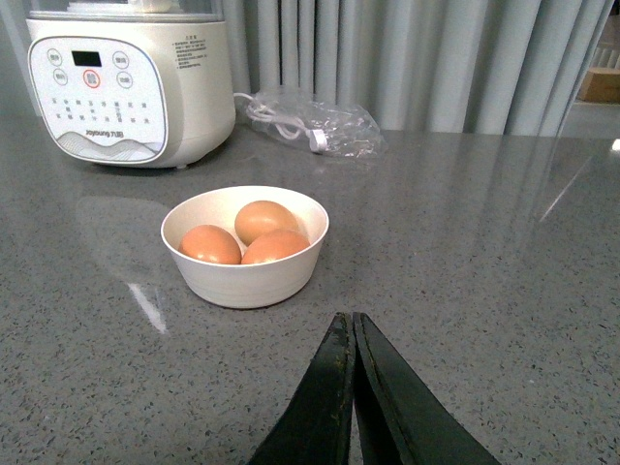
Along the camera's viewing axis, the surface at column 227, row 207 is 32.2cm out.
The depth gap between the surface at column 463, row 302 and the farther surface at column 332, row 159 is 25.6cm.
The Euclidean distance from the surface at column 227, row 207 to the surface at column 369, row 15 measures 46.1cm.
